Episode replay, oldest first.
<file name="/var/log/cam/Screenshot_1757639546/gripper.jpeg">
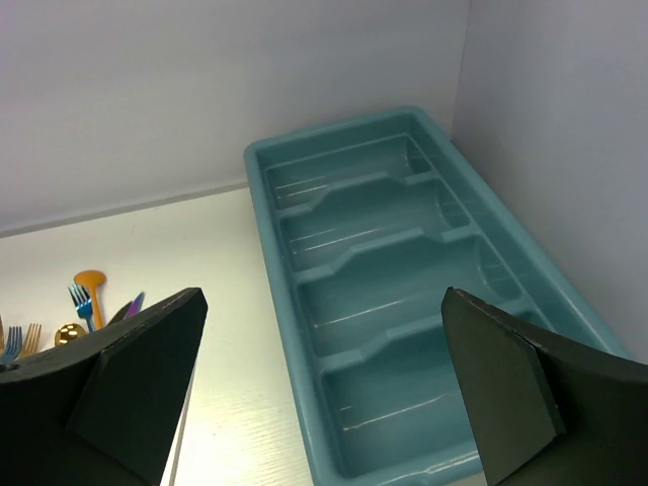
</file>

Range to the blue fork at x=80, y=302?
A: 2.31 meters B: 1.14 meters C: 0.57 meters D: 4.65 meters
C: 0.57 meters

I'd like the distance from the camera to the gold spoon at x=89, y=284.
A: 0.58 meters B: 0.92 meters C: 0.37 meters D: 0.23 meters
A: 0.58 meters

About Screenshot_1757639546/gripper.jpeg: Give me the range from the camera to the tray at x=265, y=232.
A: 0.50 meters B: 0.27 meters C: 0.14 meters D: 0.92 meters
A: 0.50 meters

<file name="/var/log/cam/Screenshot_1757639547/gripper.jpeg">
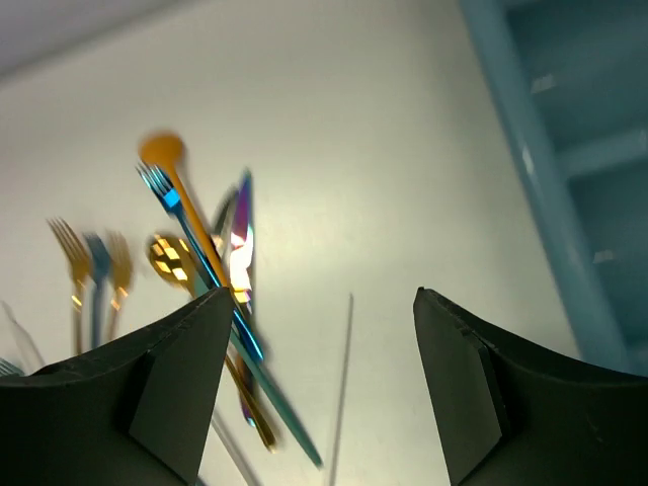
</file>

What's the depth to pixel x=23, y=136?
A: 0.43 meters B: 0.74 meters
A: 0.43 meters

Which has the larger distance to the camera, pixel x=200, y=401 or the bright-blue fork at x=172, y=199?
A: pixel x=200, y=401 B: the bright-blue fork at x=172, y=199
B: the bright-blue fork at x=172, y=199

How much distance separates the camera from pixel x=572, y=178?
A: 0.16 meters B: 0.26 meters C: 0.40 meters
B: 0.26 meters

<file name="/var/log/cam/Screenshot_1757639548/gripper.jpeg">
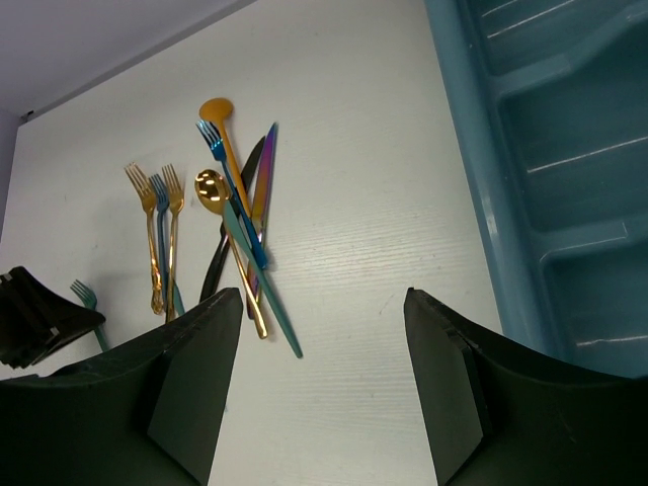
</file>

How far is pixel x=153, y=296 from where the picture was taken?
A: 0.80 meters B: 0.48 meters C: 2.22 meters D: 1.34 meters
B: 0.48 meters

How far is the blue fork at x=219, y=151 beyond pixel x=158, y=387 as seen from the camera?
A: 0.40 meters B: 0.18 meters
A: 0.40 meters

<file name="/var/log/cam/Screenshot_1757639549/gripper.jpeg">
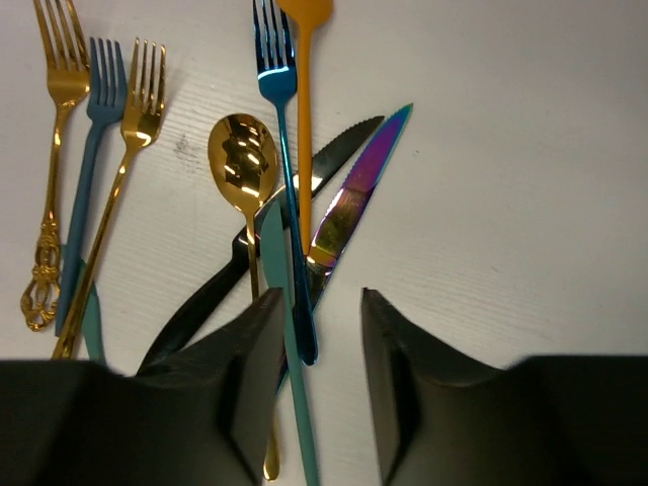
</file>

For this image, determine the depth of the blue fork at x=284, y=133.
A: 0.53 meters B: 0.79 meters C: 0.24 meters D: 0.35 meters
C: 0.24 meters

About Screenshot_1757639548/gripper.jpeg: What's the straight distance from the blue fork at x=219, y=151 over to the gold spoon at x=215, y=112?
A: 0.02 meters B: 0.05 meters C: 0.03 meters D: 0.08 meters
B: 0.05 meters

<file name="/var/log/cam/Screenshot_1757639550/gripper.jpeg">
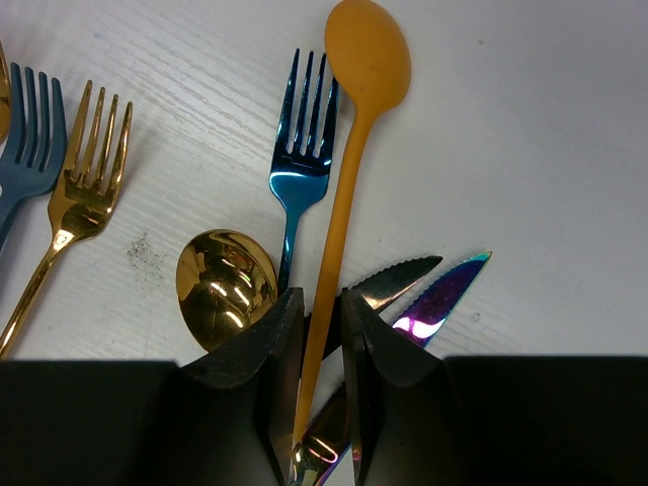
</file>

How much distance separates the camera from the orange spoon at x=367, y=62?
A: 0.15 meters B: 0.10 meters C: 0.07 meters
A: 0.15 meters

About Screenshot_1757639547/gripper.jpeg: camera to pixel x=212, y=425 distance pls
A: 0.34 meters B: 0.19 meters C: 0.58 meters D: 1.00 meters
A: 0.34 meters

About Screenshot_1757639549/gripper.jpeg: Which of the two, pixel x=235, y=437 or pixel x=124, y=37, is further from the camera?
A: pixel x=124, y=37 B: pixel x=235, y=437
A: pixel x=124, y=37

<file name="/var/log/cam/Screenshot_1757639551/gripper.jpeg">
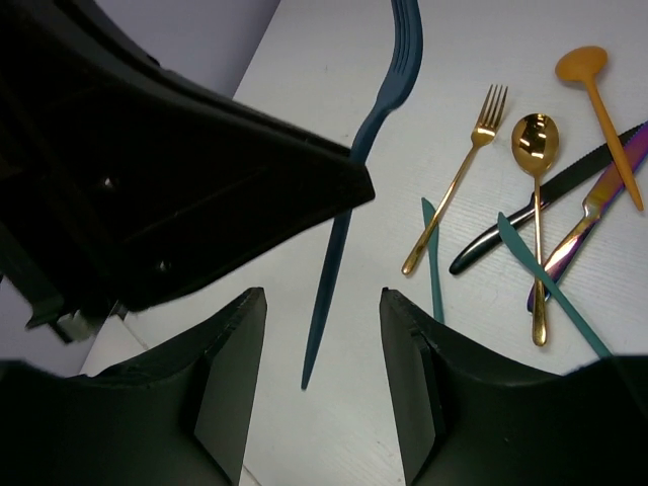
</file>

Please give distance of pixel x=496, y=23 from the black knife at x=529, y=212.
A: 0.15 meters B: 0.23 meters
B: 0.23 meters

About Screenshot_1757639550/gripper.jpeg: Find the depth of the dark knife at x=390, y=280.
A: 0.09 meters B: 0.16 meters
B: 0.16 meters

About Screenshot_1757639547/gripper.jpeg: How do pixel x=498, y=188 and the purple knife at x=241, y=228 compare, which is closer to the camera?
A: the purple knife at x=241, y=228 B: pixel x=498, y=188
B: pixel x=498, y=188

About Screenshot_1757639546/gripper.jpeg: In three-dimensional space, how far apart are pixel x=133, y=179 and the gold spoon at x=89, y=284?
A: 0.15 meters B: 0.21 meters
B: 0.21 meters

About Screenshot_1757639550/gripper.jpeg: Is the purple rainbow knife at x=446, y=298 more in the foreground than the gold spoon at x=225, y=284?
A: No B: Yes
A: No

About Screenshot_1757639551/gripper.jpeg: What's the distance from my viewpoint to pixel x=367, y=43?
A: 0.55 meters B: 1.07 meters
A: 0.55 meters

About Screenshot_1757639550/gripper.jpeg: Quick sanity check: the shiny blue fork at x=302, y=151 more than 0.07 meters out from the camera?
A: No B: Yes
B: Yes

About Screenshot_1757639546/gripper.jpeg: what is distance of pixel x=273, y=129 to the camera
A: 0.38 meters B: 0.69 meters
B: 0.69 meters

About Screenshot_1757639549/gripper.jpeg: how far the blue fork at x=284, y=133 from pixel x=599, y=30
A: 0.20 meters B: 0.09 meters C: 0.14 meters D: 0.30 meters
A: 0.20 meters

